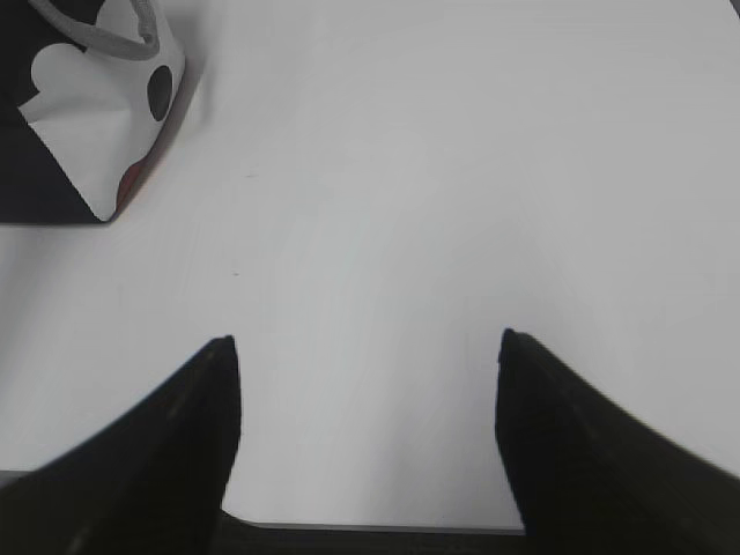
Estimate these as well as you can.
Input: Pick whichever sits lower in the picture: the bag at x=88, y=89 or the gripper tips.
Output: the gripper tips
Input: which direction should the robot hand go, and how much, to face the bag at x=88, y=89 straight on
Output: left: 19.6 cm and up: 1.2 cm
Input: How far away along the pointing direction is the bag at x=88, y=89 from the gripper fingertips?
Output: about 33.3 cm
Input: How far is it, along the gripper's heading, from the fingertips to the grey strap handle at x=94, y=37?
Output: about 31.8 cm
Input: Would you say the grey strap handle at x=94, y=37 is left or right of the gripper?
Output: left
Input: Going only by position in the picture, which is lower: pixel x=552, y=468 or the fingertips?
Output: pixel x=552, y=468
